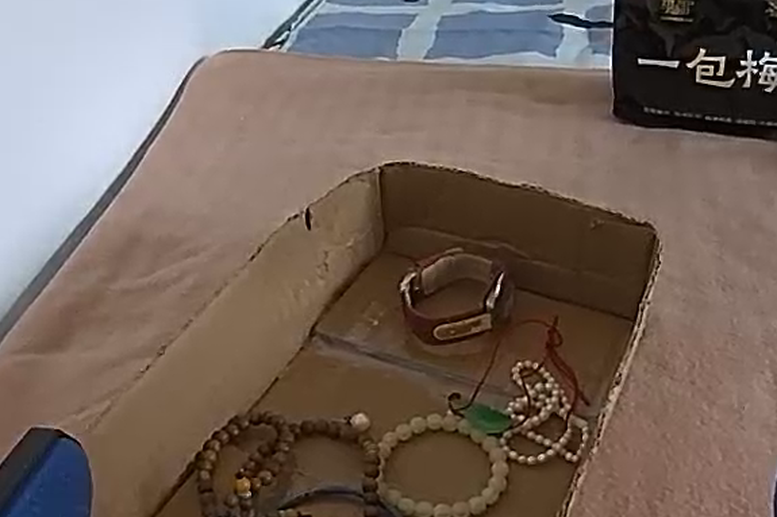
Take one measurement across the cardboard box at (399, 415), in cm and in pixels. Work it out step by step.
Real size ≈ 18.4 cm
Edge pixels: (195, 320), (573, 496)
Apparent size = √((573 - 195)² + (496 - 320)²) = 417 px
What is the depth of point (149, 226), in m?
0.528
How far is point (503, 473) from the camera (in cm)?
34.8
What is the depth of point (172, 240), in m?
0.515
